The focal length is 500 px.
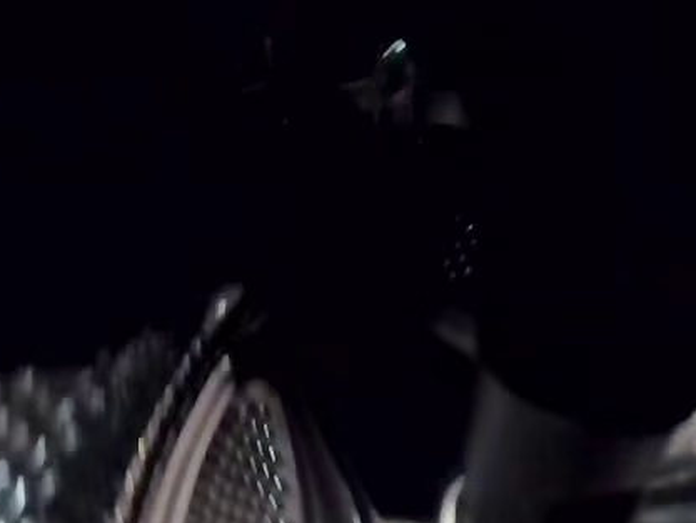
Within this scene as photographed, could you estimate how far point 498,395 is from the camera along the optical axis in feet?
0.244

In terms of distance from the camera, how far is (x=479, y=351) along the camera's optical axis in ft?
0.242

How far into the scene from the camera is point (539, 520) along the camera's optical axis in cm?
8.3

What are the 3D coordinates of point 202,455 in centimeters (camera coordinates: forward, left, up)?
(11.7, 3.3, -4.4)

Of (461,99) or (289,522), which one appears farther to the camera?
(289,522)

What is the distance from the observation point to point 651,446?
0.066m

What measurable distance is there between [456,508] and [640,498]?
39mm

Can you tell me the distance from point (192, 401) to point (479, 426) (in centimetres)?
7.1

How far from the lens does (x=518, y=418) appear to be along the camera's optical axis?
74mm

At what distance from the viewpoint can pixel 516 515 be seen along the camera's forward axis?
86 millimetres

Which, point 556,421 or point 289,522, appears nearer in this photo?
point 556,421

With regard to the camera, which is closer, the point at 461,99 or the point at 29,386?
the point at 461,99

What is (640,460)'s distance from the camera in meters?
0.068

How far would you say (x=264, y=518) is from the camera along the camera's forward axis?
0.113 metres

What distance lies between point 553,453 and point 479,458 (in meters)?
0.017

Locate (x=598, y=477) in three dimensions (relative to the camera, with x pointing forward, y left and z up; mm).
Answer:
(72, -38, -33)

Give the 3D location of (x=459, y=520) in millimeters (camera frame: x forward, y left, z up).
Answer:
(101, -23, -54)

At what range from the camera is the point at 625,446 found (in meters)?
0.067

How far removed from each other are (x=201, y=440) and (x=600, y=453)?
0.286ft
